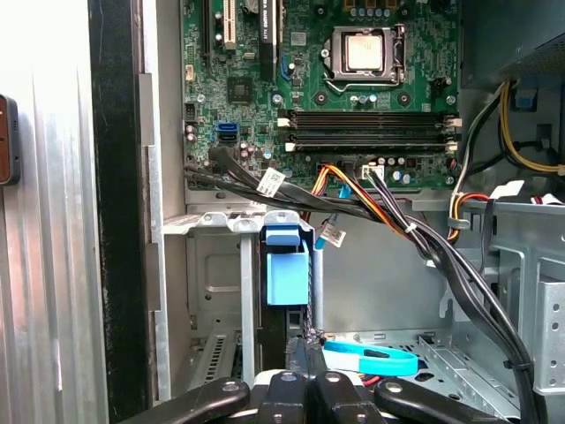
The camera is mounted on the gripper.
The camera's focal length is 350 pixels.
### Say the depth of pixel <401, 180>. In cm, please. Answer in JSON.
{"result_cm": 31.2}

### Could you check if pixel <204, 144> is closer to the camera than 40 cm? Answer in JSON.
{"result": true}

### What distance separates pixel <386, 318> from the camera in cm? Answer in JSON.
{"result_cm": 34.5}

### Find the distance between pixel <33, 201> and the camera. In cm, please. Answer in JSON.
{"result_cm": 31.6}

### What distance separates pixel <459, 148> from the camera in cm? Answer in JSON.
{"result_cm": 32.1}

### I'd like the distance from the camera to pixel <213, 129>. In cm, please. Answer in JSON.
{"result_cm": 30.3}

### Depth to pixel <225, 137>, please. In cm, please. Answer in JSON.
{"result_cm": 30.2}

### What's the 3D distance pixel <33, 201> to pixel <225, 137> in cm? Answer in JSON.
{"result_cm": 18.7}

